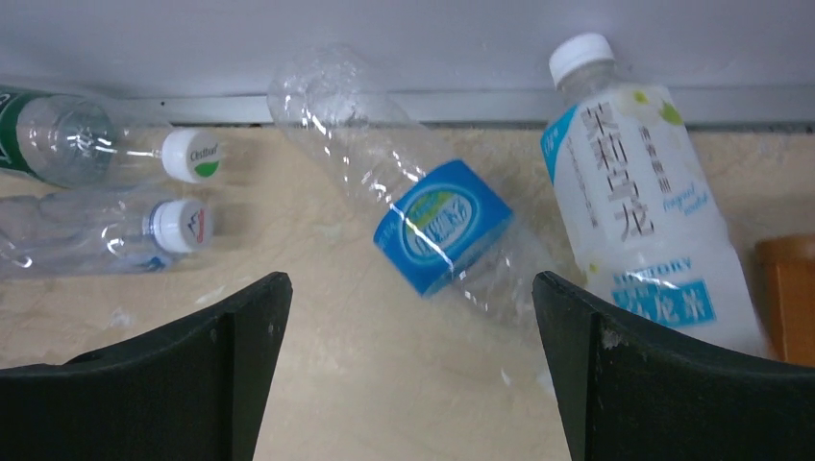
### Does the blue-green label at column 445, row 221 measure less than 3 centimeters from side to side? Reply YES or NO.
NO.

### Estimate the true distance between the blue-green label at column 445, row 221 and the white bottle at column 646, row 226. (Unit: centimeters) A rough figure will do.
Approx. 8 centimeters.

